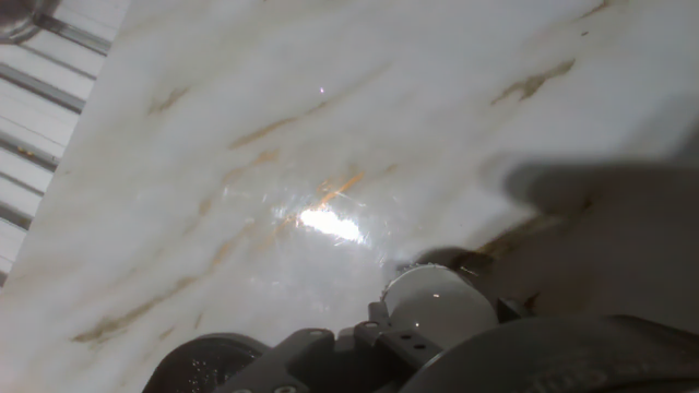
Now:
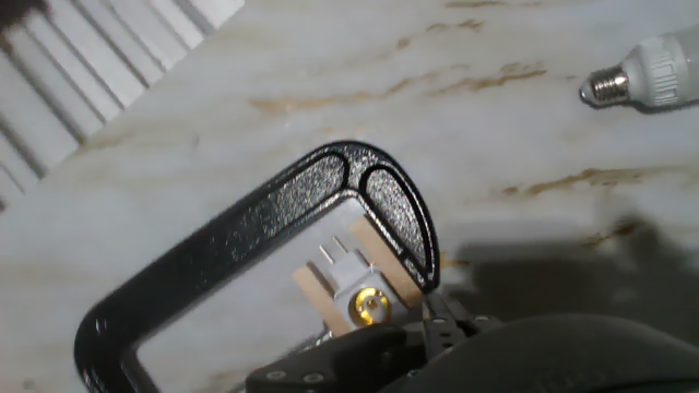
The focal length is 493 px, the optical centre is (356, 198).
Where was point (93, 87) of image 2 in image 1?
out of view
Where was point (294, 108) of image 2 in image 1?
[122, 327]
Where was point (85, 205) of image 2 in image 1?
out of view
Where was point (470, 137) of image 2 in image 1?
[317, 276]
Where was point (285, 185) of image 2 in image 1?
out of view
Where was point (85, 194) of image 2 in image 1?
out of view
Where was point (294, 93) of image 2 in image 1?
[115, 310]
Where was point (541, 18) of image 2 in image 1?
[333, 118]
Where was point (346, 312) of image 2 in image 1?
out of view
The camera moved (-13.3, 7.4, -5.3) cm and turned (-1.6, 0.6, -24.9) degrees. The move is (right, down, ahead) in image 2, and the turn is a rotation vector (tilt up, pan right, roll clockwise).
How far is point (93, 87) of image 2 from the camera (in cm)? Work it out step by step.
Match in image 1: out of view, so can't triangulate
Estimated depth ≈ 40.5 cm
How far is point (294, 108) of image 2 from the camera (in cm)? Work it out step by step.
Match in image 1: (122, 327)
Lens distortion: small
Corrected for the turn = (122, 327) rotated by (1.6, -0.6, 24.9) degrees = (87, 202)
Shift in x = 87 - 294 = -207 px
Pixels from centre = 87 - 356 = -269 px
Depth = (focal length · move right - pixels from centre · move ahead) / shift = (493 · (-13.3) - (-269) · (-5.3)) / (-207) = (-6556.9 - 1425.7) / (-207) = -7982.6 / (-207) = 38.6 cm
